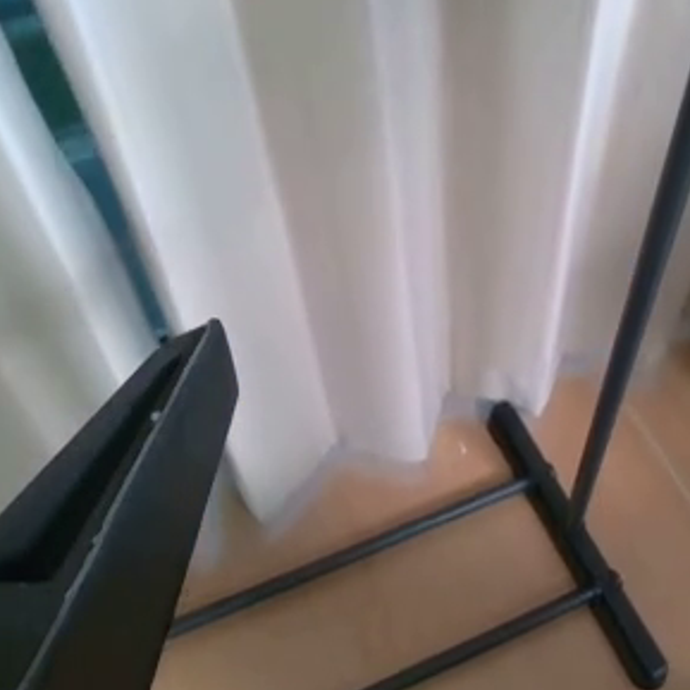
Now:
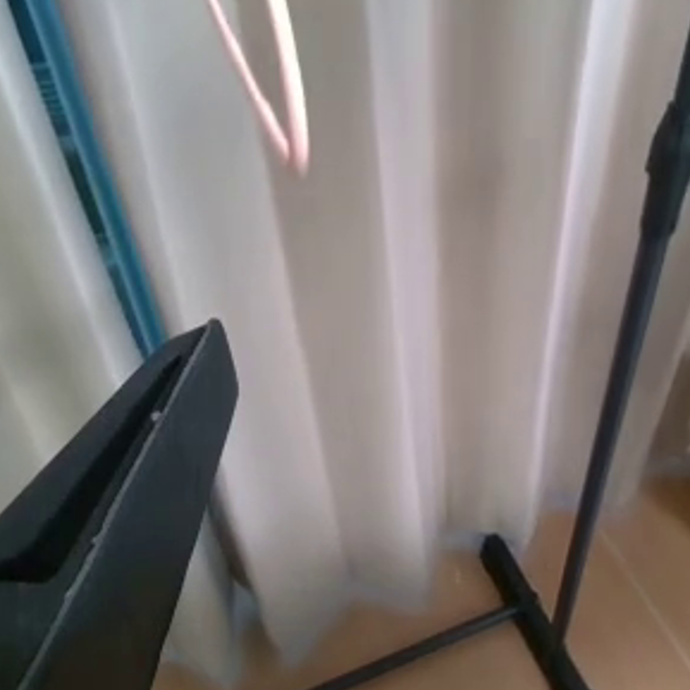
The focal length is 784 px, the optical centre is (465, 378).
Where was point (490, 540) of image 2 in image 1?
[499, 409]
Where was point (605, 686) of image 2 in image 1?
[627, 565]
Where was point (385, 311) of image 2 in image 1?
[372, 87]
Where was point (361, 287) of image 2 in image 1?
[340, 52]
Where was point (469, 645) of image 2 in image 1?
[475, 521]
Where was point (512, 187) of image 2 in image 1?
out of view
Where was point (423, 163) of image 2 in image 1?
out of view
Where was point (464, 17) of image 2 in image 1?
out of view
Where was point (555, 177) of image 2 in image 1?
out of view
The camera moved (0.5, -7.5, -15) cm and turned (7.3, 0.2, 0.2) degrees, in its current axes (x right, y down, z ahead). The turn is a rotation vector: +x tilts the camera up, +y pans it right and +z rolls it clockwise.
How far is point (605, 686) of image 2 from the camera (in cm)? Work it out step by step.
Same point in image 1: (627, 565)
Lens distortion: small
Corrected for the turn = (627, 565) rotated by (-7.3, -0.2, -0.2) degrees = (631, 674)
Shift in x = 631 - 605 = 26 px
Pixels from centre = 631 - 465 = 166 px
Depth = (focal length * move right - pixels from centre * move ahead) / shift = (784 * 0.5 - 166 * (-15)) / 26 = (392 - (-2490)) / 26 = 2882 / 26 = 110.8 cm
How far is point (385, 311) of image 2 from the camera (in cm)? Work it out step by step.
Same point in image 1: (372, 87)
Lens distortion: small
Corrected for the turn = (372, 87) rotated by (-7.3, -0.2, -0.2) degrees = (372, 196)
Shift in y = 196 - 311 = -115 px
Pixels from centre = 196 - 378 = -182 px
Depth = (focal length * move down - pixels from centre * move ahead) / shift = (784 * (-7.5) - (-182) * (-15)) / (-115) = (-5880 - 2730) / (-115) = -8610 / (-115) = 74.9 cm
